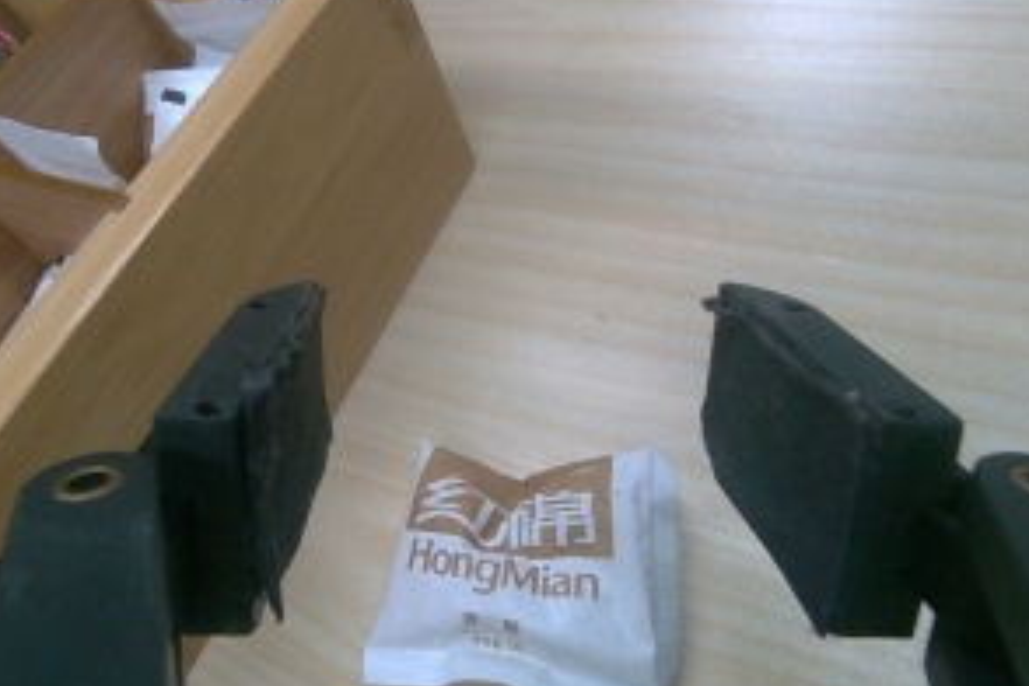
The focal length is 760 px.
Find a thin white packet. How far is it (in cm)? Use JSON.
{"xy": [533, 589], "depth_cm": 13.5}
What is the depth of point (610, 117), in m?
0.214
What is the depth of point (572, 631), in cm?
13.0
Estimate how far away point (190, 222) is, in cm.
13.4
